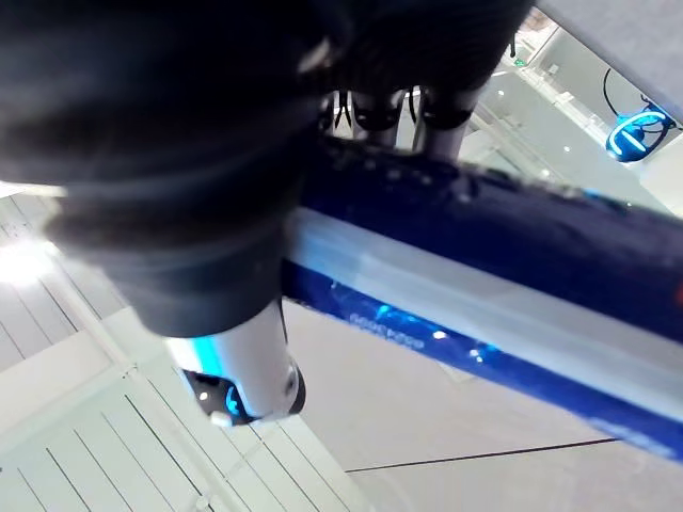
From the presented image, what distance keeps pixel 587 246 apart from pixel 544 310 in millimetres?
16

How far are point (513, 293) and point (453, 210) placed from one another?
0.024 m

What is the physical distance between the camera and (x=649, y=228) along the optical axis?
0.217 ft

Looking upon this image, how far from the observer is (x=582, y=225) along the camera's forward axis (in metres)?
0.069

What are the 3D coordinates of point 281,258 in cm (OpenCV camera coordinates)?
(-1.3, -0.2, 8.6)

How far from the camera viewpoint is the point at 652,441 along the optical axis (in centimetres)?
7.1

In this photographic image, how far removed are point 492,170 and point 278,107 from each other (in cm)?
5.3

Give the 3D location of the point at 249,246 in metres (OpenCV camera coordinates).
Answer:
(-0.017, -0.004, 0.066)

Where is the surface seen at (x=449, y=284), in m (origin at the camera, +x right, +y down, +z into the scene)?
(0.028, 0.004, 0.079)

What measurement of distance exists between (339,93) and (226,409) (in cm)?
9.5

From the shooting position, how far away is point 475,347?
0.271 feet

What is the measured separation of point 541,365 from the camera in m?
0.078

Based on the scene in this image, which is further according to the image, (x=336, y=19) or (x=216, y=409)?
(x=216, y=409)

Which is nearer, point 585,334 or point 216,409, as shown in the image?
point 585,334

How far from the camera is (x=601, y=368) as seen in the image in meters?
0.073

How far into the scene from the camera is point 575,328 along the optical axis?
0.236 feet

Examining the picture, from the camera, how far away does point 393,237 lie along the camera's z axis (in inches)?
3.20

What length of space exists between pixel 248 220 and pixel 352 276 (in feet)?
0.122

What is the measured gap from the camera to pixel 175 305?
7.1 centimetres

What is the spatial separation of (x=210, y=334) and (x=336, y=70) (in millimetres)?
67

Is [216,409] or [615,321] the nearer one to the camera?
[615,321]
